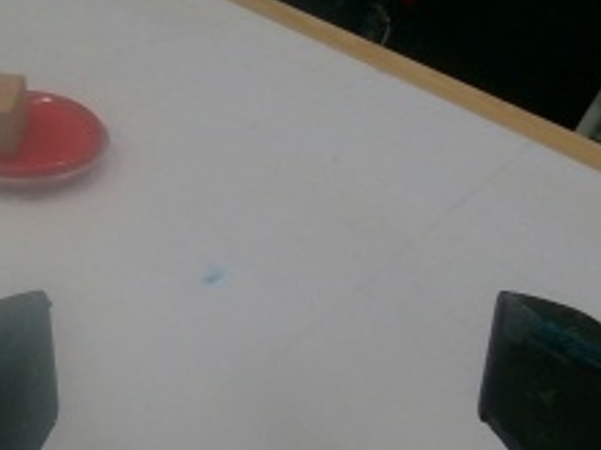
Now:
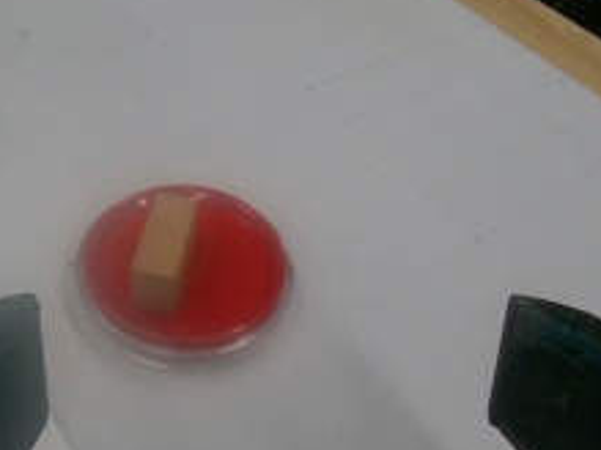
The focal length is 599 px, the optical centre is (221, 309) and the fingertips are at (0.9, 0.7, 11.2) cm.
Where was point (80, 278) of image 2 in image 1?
out of view
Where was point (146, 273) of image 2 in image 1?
out of view
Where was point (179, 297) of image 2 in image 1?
[18, 143]
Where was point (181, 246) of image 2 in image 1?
[12, 94]
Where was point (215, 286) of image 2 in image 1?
[47, 142]
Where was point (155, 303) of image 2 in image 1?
out of view
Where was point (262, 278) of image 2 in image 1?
[84, 135]
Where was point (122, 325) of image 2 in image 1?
out of view
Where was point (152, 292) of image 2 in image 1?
out of view
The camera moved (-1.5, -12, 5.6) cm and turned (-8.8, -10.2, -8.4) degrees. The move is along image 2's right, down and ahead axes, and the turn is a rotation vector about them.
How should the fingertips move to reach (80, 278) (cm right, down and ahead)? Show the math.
Same point in image 1: out of view, so can't triangulate
Depth by eye ≈ 21.6 cm
Right of the camera = (x − centre x) × depth ÷ focal length = (80 − 221) × 21.6 ÷ 599 = -5.1 cm
Down from the camera = (y − centre y) × depth ÷ focal length = (278 − 309) × 21.6 ÷ 599 = -1.1 cm
Offset = (right, down, depth) − fingertips = (-5.1, -1.1, 21.6) − (0.9, 0.7, 11.2) = (-6.0, -1.8, 10.4) cm
Would the fingertips close on that exact spot? no
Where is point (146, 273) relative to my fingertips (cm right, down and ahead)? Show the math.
Same point in image 1: out of view, so can't triangulate
Depth by eye ≈ 18.8 cm
Right of the camera = (x − centre x) × depth ÷ focal length = (146 − 221) × 18.8 ÷ 599 = -2.4 cm
Down from the camera = (y − centre y) × depth ÷ focal length = (273 − 309) × 18.8 ÷ 599 = -1.1 cm
Offset = (right, down, depth) − fingertips = (-2.4, -1.1, 18.8) − (0.9, 0.7, 11.2) = (-3.3, -1.8, 7.6) cm
Would the fingertips close on that exact spot? no
